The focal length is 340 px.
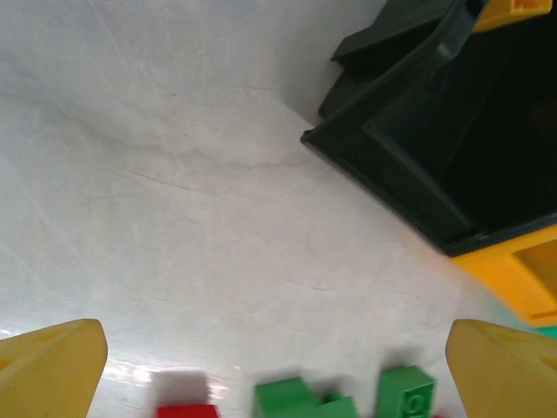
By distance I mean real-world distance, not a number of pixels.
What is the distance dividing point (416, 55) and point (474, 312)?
23.8 cm

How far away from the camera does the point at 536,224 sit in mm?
168

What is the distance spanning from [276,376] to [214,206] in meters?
0.112

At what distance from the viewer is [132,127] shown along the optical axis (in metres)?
0.148

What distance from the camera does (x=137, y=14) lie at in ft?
0.461

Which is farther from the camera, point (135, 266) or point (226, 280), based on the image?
point (226, 280)

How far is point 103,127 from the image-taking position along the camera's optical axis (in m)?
0.143

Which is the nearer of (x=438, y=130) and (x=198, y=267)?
(x=198, y=267)

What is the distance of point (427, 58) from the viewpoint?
114mm

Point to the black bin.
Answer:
[452,157]

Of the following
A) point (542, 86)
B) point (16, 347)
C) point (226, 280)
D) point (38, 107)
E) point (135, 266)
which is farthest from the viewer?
point (542, 86)

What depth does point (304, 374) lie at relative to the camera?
213mm

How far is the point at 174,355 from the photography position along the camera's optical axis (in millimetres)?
175

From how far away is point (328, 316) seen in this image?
0.212 meters

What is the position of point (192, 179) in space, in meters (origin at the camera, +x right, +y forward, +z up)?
(-0.038, 0.163, 0.014)

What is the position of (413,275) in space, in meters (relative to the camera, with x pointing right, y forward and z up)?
(0.097, 0.236, -0.045)

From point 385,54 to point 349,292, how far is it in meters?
0.138

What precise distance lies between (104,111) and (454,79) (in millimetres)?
204
